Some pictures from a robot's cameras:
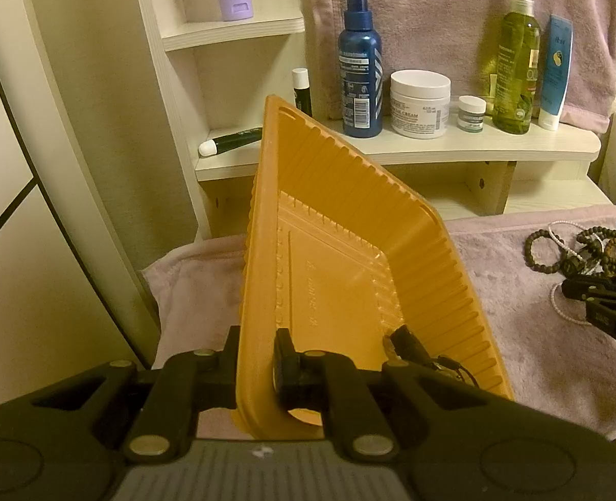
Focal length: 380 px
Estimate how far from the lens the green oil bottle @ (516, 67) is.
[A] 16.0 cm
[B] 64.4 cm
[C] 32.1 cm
C
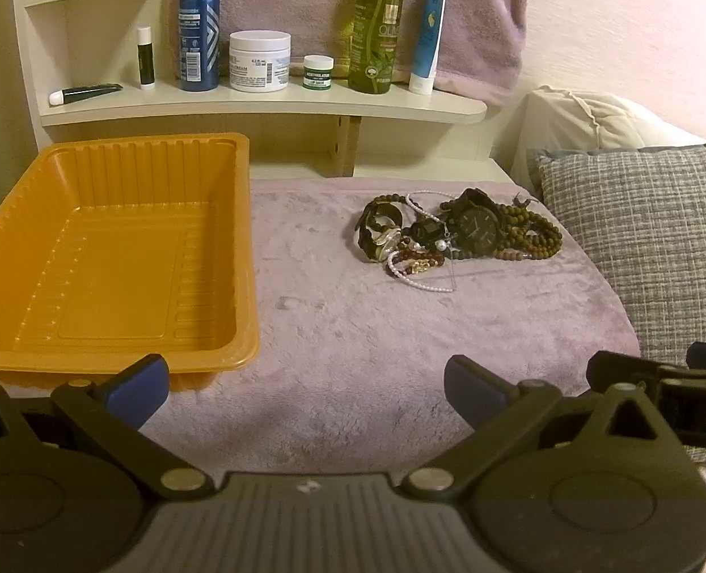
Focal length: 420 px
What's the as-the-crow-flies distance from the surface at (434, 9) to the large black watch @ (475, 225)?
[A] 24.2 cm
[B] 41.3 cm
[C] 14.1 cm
A
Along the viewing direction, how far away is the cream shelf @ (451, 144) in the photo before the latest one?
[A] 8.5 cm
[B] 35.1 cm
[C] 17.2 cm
B
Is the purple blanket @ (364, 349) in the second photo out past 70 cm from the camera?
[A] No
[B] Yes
A
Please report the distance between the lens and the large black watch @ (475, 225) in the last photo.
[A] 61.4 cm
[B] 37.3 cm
B
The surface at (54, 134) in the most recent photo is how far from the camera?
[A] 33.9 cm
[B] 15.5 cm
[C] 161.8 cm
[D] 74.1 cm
A
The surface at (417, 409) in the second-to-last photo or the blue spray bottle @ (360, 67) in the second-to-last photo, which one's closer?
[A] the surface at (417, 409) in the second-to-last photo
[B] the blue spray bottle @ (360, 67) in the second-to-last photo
A
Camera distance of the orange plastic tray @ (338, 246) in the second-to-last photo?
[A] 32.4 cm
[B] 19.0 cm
A
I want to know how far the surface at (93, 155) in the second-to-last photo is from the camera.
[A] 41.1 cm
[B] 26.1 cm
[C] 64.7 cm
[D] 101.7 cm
A
